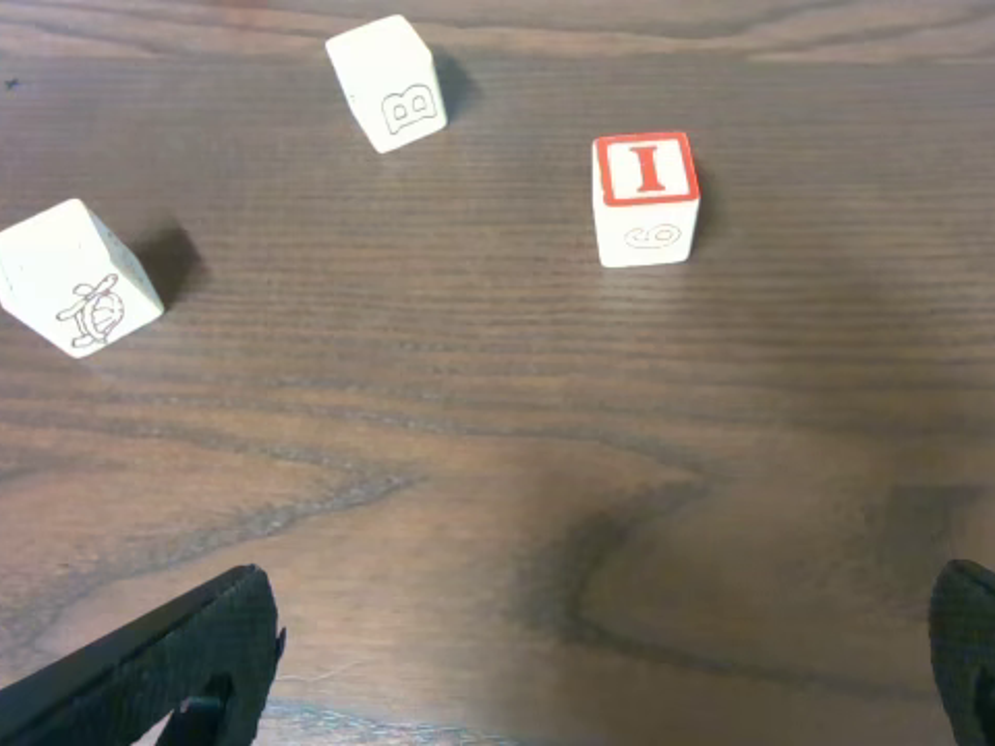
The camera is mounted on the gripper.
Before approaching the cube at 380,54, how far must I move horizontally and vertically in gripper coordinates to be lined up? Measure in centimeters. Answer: 7.5 left, 7.4 up
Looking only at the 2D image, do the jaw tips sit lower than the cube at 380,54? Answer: yes
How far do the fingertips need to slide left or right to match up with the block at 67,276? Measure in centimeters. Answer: 15.2 left
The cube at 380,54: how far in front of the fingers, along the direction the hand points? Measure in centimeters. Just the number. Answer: 18.3
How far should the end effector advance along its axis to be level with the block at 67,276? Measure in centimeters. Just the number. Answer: 11.2
